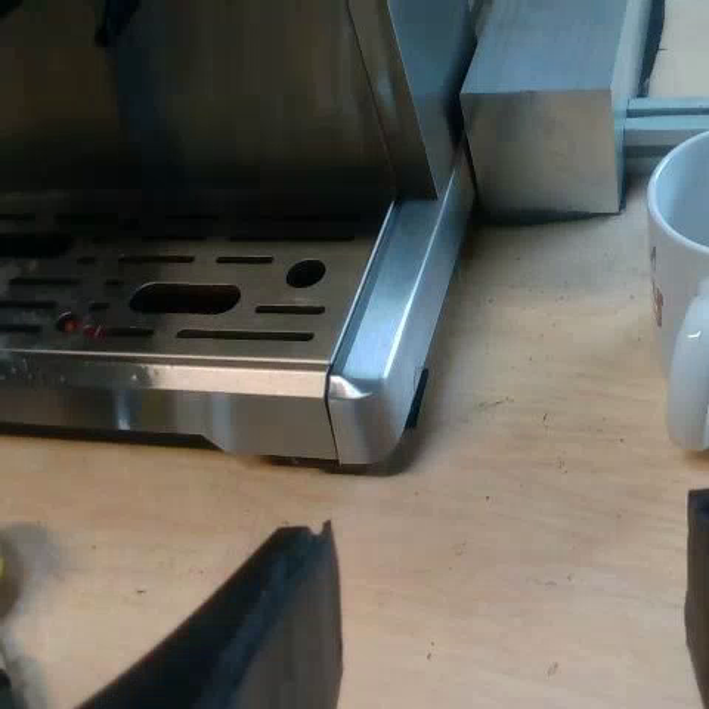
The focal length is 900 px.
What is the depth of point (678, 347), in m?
0.330
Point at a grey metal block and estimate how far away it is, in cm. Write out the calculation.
Position in the image: (553, 74)
Edge pixels: (463, 109), (625, 109)
Span in the image = 625 - 463 = 162 px
True span ≈ 8.4 cm
Distance from the camera = focal length * true span / span in the image = 900 * 8.4 / 162 = 46.7 cm
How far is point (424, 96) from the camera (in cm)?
42.7
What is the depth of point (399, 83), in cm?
40.6
